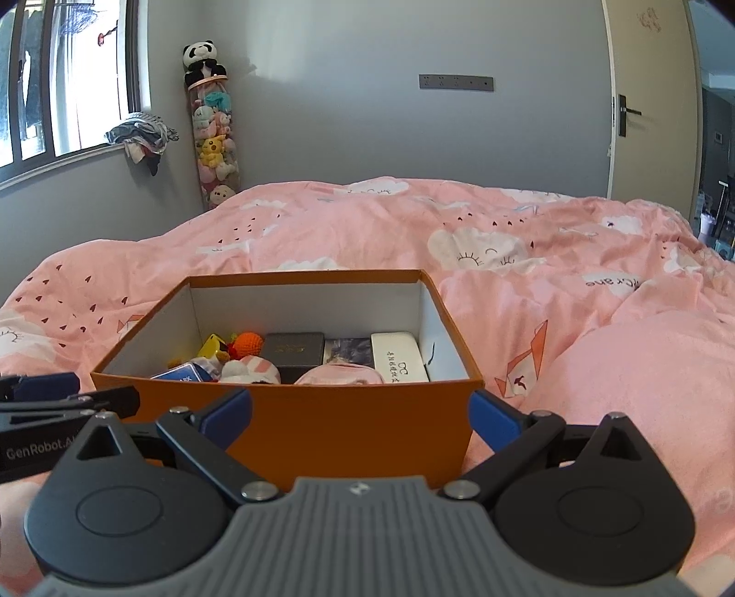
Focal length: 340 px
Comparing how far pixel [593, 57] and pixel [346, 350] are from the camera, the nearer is pixel [346, 350].
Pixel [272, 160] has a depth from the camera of 2.04 metres.
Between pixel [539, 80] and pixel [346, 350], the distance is 2.02 metres.
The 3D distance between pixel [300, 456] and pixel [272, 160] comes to 2.16 metres.
